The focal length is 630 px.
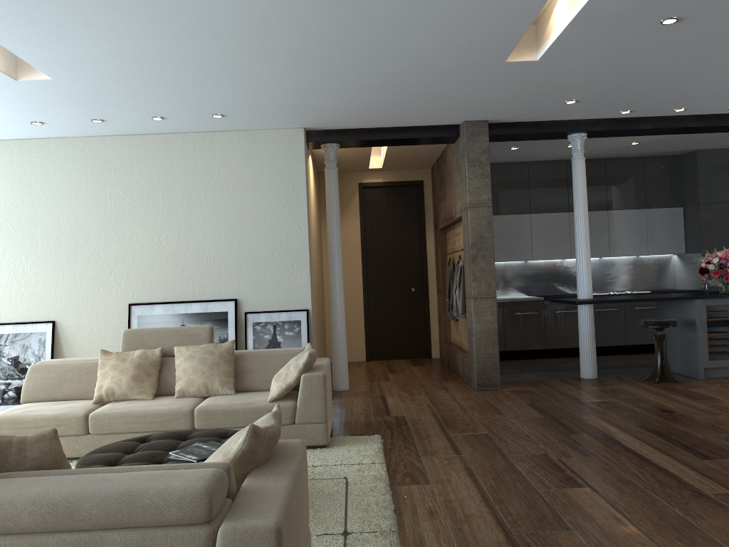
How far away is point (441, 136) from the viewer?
7.31 m

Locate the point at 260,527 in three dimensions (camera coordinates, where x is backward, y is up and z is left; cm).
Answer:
(-181, -73, 30)

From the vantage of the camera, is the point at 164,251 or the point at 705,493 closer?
the point at 705,493

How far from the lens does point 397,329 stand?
999cm

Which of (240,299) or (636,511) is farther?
(240,299)

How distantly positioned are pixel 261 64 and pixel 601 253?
6.69 metres

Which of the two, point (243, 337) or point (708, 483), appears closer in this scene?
point (708, 483)

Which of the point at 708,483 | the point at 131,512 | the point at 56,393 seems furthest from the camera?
the point at 56,393

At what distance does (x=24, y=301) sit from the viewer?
691 cm

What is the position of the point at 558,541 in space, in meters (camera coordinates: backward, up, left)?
(-2.98, -1.27, -0.92)

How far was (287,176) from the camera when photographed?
22.9 feet

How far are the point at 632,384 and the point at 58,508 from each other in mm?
6401

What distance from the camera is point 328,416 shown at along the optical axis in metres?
4.91

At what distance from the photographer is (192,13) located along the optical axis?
156 inches

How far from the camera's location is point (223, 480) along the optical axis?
1985mm

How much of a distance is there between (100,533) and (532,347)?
815 centimetres

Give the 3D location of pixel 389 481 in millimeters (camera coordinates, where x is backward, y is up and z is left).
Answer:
(-3977, -1312, -159)

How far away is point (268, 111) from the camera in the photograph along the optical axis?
20.6ft

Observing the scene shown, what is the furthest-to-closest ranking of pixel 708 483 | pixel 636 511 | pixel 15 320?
pixel 15 320 > pixel 708 483 > pixel 636 511

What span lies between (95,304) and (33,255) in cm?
87

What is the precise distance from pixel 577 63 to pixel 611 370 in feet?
13.9

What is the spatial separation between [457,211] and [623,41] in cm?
320

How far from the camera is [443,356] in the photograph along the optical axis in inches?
376
